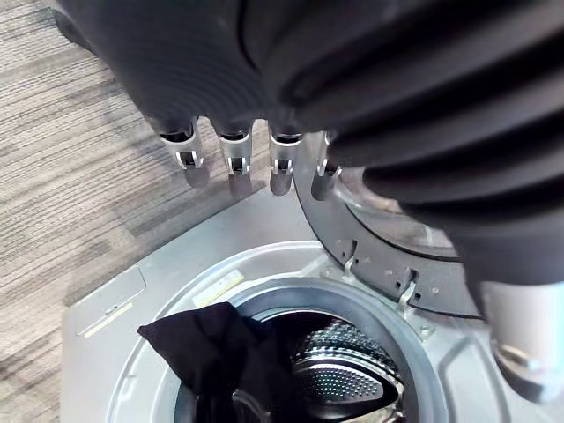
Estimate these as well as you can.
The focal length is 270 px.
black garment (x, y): (211, 352)
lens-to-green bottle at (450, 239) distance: Not in this picture.
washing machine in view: Yes.
